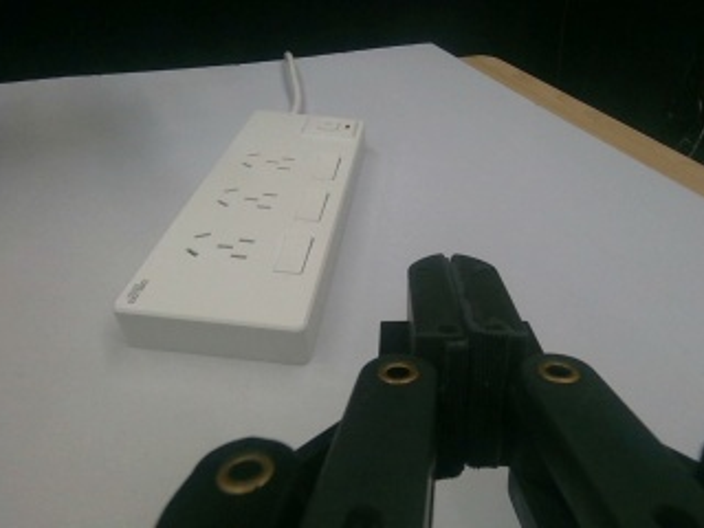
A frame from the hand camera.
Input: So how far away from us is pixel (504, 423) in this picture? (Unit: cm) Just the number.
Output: 8
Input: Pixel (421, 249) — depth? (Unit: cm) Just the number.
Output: 29
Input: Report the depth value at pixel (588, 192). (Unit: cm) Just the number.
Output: 35
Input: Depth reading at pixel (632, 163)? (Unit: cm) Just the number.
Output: 39
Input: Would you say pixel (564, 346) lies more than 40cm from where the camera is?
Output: No.
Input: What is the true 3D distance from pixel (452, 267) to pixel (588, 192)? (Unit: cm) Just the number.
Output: 29
